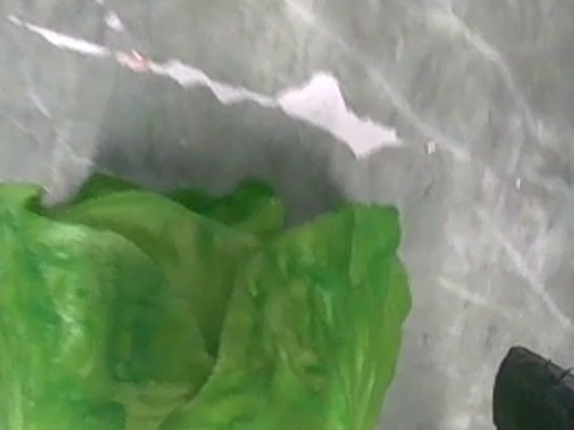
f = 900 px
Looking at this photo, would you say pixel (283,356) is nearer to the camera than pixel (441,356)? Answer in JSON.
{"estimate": true}
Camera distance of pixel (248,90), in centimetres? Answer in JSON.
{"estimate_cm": 26.7}
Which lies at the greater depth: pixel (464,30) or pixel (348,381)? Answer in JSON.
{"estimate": "pixel (464,30)"}
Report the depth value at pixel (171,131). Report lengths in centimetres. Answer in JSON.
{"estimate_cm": 26.8}
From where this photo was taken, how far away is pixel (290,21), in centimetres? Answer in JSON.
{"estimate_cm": 26.4}
